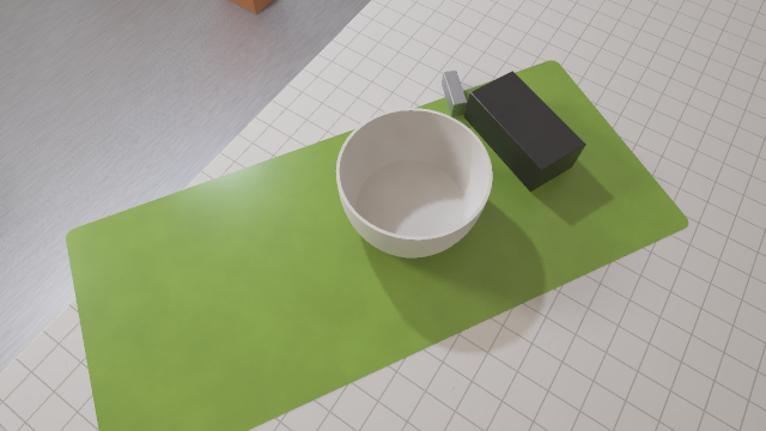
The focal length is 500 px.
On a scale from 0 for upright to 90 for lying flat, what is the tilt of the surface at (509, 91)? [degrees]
~90°
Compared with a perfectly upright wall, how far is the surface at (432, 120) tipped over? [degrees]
~2°
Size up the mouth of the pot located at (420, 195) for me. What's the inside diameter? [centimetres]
~14.8 centimeters
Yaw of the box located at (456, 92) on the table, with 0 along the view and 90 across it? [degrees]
~11°
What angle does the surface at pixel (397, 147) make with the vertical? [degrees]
~18°
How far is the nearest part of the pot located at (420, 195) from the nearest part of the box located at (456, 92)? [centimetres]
~6.9 centimeters
